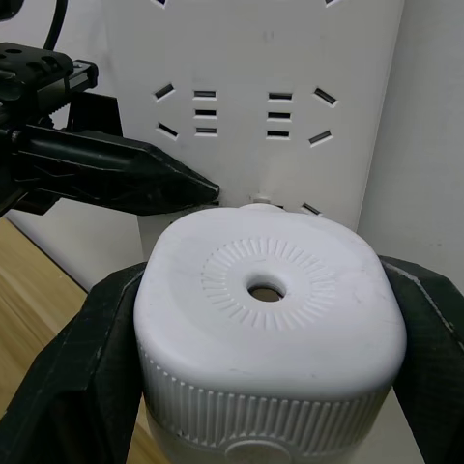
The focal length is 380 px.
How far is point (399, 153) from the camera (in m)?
0.14
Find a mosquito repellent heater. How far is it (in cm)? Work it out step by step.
Pixel: (268, 328)
Opposite edges: (137, 342), (404, 325)
Size in the image = √((404 − 137)² + (342 − 325)²) = 268 px
Actual size ≈ 5.2 cm
Depth = focal length × actual size ÷ size in the image = 380 × 5.2 ÷ 268 = 7.4 cm
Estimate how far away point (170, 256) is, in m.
0.09
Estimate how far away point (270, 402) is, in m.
0.06
